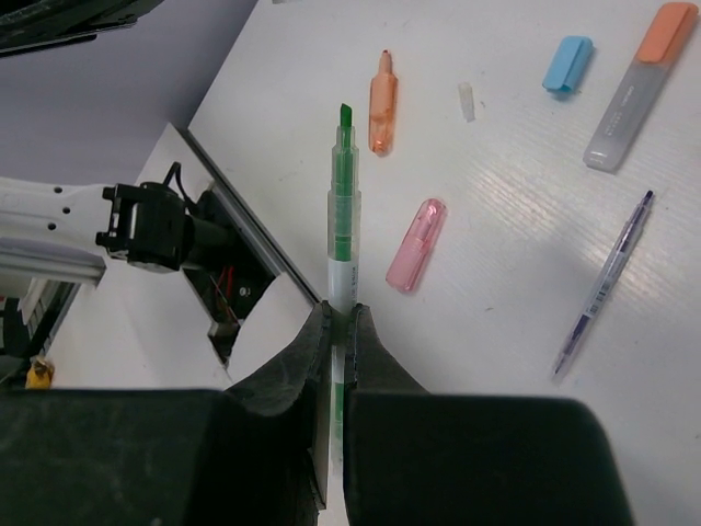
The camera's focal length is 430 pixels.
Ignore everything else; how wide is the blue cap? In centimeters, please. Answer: 2.4 centimetres
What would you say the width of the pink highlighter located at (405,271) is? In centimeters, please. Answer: 2.5 centimetres
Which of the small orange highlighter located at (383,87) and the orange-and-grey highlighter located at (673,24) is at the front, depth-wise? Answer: The orange-and-grey highlighter
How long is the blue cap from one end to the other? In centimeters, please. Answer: 4.4 centimetres
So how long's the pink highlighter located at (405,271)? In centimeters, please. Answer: 8.5 centimetres
